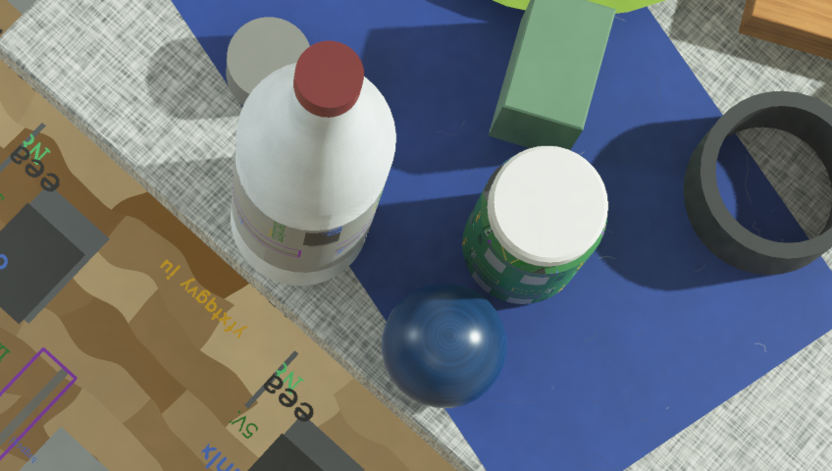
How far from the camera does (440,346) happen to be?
4.283 ft

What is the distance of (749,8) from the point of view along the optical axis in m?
1.407

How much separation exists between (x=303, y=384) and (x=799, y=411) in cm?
66.5

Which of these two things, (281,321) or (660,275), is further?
(281,321)

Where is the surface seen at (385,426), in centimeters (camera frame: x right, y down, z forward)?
(-2.4, 15.0, 197.6)

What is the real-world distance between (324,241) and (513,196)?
0.326 feet

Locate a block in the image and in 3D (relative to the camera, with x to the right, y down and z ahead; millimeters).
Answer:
(552, 73), at (73, -86, 1339)

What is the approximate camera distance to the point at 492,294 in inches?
54.06

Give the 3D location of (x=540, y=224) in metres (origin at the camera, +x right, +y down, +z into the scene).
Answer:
(0.063, -0.006, 1.273)

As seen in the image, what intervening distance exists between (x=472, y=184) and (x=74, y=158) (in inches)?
26.65

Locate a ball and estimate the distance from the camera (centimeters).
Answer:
(443, 345), 130.6 centimeters

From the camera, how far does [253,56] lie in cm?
136.3

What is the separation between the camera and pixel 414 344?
1310mm

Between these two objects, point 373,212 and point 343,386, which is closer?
point 373,212

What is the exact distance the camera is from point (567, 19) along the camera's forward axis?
1.346m

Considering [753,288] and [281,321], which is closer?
[753,288]

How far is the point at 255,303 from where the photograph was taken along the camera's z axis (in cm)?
198.7

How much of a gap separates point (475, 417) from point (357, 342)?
0.248 feet

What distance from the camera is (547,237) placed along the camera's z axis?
4.171 ft
